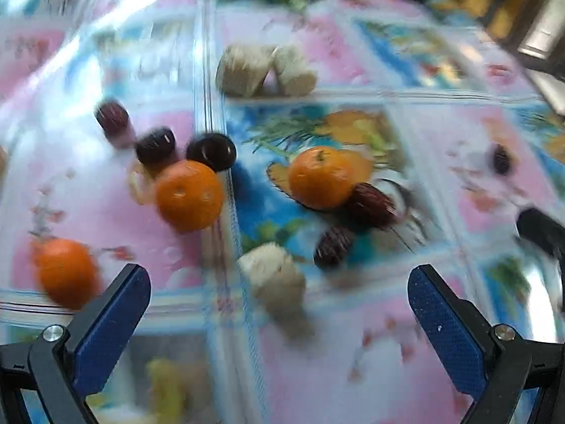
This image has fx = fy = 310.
What gripper opening do I need for the orange at (188, 191) (meters)? Digits only. 0.035
